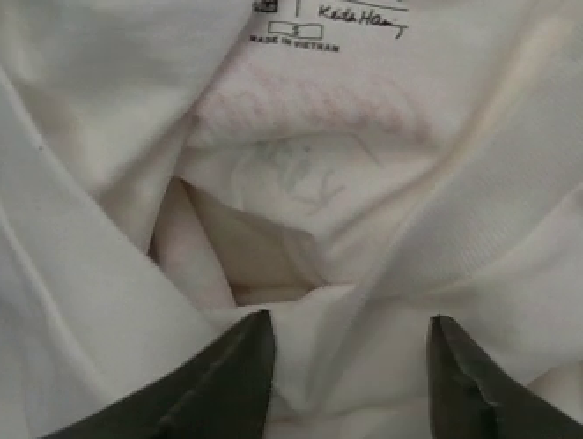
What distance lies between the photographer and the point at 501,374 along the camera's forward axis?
0.347 ft

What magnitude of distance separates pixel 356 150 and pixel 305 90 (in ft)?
0.053

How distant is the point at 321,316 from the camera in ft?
0.461

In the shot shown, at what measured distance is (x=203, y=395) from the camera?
3.90 inches

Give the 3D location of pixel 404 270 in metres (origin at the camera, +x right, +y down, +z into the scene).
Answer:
(0.023, 0.010, 0.137)

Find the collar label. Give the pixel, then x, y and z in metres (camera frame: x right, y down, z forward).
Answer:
(337, 0), at (0.010, -0.045, 0.145)

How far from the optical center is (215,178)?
0.509 feet

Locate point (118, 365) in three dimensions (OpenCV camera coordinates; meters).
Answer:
(-0.033, 0.028, 0.137)

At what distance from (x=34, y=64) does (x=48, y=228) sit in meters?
0.033

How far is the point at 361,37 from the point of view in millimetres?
144

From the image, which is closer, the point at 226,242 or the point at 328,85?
the point at 328,85

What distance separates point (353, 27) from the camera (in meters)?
0.145

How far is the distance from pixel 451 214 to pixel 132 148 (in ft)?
0.212

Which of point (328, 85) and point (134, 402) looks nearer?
point (134, 402)

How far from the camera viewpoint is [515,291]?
0.454 ft

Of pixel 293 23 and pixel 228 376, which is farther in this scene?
pixel 293 23

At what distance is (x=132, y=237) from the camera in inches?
5.91
